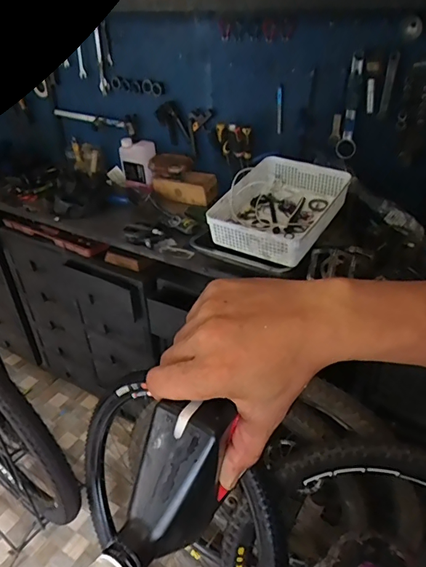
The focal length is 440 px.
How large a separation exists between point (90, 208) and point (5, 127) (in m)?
0.78

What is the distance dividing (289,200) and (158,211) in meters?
0.47

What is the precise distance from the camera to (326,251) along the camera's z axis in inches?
41.18

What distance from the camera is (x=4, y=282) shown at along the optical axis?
1884 mm

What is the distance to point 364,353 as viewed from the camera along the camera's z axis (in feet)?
1.00

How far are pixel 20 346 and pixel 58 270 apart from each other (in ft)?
2.50

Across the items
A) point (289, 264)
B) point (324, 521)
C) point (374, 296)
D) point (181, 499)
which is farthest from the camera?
point (324, 521)

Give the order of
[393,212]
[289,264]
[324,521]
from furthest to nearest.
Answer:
[324,521], [393,212], [289,264]

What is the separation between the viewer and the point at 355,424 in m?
1.03

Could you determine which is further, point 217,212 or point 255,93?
point 255,93

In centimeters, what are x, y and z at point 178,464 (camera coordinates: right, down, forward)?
(-2.2, 11.6, 28.4)

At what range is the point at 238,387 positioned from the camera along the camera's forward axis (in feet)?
0.93

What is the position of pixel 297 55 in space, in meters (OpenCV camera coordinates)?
(0.230, -0.623, 1.211)

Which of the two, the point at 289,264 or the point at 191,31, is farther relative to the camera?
the point at 191,31

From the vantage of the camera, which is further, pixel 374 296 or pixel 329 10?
pixel 329 10

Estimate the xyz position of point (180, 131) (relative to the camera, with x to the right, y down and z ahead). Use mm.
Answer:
(-112, -517, 1512)

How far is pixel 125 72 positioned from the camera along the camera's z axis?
1.50 m

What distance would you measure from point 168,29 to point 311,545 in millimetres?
1659

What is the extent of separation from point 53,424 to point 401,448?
1.44 metres

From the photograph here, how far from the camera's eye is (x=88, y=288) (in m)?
1.46

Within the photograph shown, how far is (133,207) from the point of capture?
152.0cm

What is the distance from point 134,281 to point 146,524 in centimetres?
110.0

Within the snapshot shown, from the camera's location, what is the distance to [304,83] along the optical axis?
4.108 feet
